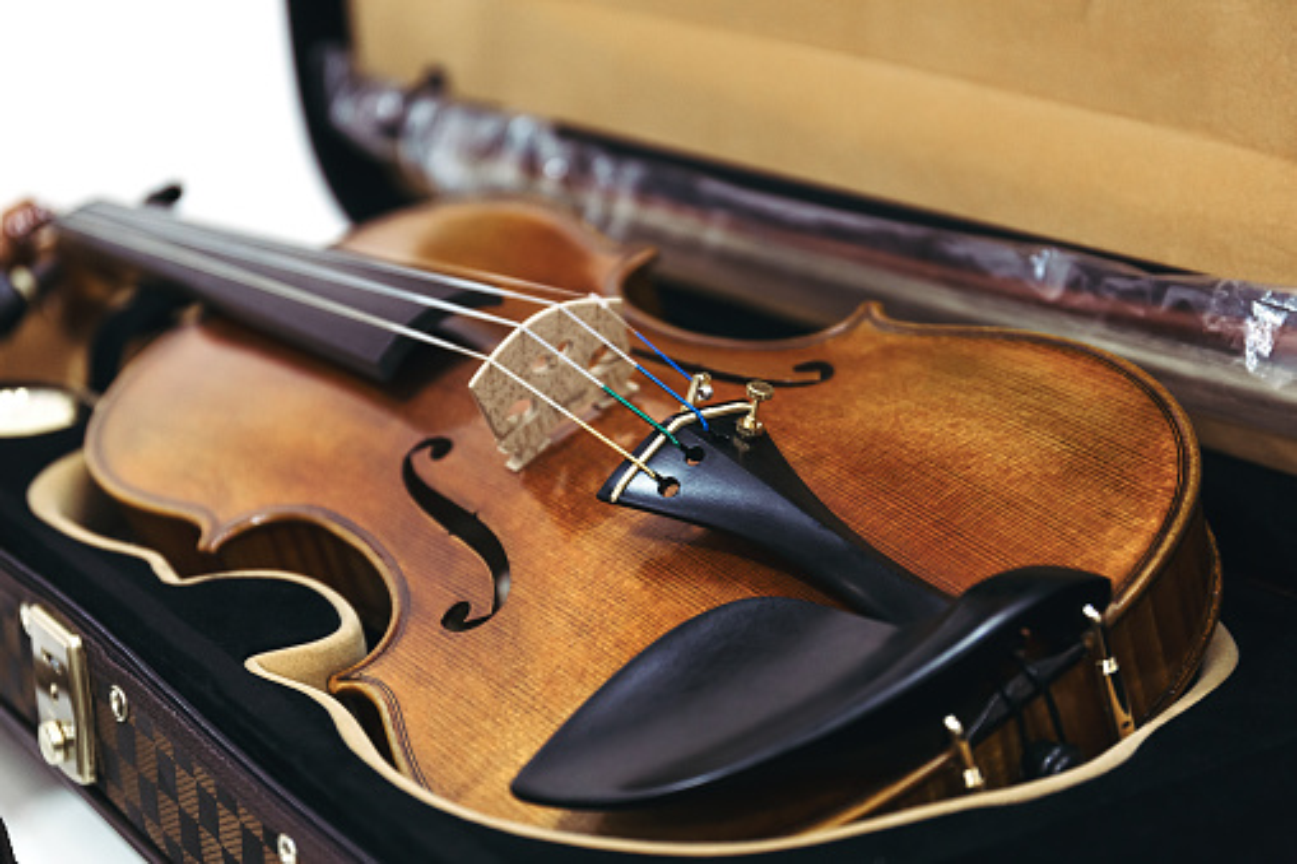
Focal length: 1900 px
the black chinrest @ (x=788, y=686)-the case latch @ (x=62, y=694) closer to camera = black chinrest
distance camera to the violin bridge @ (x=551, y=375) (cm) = 46.1
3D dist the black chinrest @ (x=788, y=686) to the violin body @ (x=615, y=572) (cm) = 6.4
